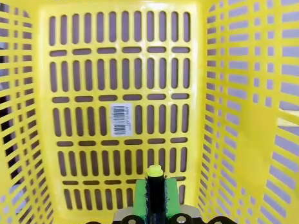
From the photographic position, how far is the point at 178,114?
0.28 metres

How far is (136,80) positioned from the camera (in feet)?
0.87

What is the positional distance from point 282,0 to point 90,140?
24.6 cm

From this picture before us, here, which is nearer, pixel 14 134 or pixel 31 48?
pixel 14 134

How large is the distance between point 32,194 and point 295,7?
0.983 ft

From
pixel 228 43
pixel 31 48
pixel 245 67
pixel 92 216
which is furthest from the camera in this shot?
pixel 92 216

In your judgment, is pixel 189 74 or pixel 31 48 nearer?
pixel 31 48

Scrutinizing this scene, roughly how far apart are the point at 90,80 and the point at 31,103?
74 mm

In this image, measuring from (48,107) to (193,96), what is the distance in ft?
0.57

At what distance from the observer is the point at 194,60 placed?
0.27m

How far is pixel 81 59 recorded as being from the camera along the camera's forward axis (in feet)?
0.83

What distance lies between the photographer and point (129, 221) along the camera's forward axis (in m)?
0.10

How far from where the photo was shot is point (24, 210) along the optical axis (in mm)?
206

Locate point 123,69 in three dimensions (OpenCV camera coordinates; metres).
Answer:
(-0.029, -0.049, 0.261)

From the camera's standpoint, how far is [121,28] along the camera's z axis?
25.0 cm

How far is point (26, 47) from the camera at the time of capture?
0.719 feet

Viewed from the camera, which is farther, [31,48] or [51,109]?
[51,109]

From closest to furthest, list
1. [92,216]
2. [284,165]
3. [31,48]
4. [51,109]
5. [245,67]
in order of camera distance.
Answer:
1. [284,165]
2. [245,67]
3. [31,48]
4. [51,109]
5. [92,216]

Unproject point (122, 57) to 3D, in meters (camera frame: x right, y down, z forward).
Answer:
(-0.031, -0.062, 0.256)

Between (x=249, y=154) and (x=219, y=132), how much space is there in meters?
0.06

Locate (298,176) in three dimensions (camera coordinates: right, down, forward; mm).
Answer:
(99, 41, 127)

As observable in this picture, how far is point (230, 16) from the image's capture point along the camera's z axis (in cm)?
20.0

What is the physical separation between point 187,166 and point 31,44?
0.24 m
